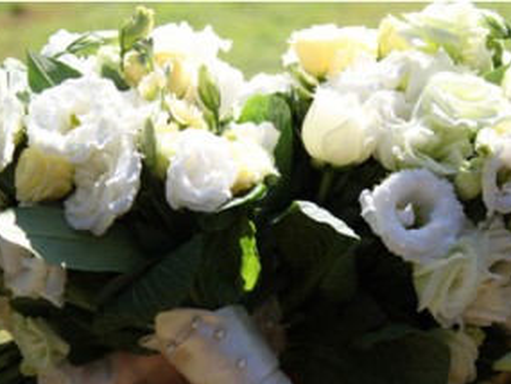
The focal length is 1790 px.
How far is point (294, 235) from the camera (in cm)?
94.6
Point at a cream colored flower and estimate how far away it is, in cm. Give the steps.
Position in the image: (415, 216)
Endpoints: (364, 191), (459, 250)
Span in pixels = √((459 − 364)² + (250 − 191)²) = 112 px
True span ≈ 5.7 cm
Depth = focal length × true span / span in pixels = 1790 × 5.7 / 112 = 91.1 cm
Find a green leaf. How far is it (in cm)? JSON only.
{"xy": [69, 241], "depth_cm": 92.4}
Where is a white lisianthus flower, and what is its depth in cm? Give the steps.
Position in the image: (81, 117)
Endpoints: (27, 128), (144, 108)
Span in pixels = √((144 − 27)² + (128 − 108)²) = 119 px
True span ≈ 6.1 cm
Depth = focal length × true span / span in pixels = 1790 × 6.1 / 119 = 91.8 cm
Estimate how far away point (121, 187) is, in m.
0.913
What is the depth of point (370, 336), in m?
0.961
